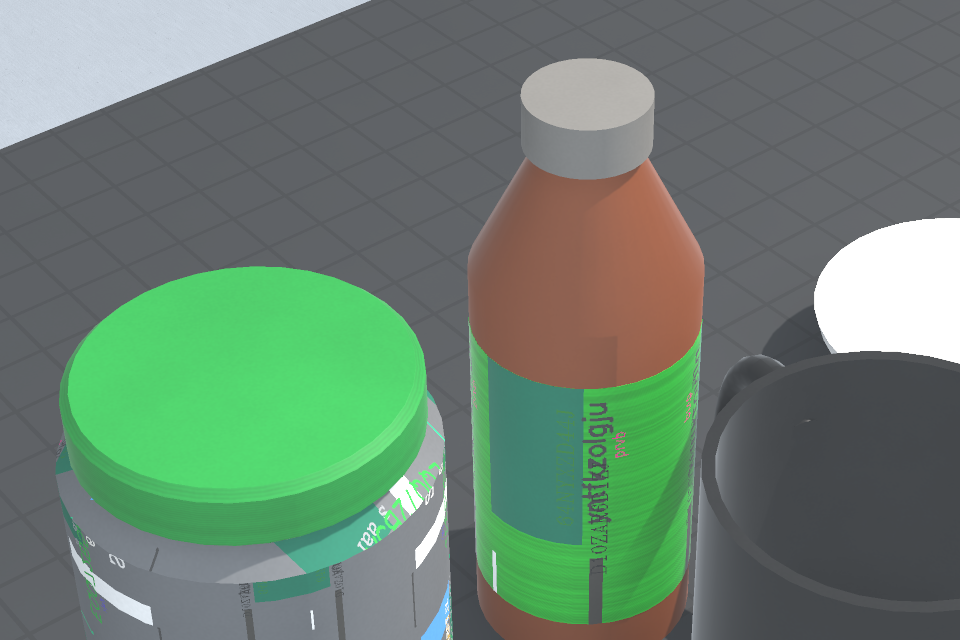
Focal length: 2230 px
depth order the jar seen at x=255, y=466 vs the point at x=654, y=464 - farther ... point at x=654, y=464
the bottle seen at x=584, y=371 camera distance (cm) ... 51.2
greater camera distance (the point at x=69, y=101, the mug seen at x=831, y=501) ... point at x=69, y=101
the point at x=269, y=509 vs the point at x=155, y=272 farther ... point at x=155, y=272
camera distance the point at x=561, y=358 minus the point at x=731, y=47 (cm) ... -29.8
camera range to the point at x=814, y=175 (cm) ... 74.3
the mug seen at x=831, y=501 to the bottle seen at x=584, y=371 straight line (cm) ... 7.2
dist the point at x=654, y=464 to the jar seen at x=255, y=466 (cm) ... 14.2
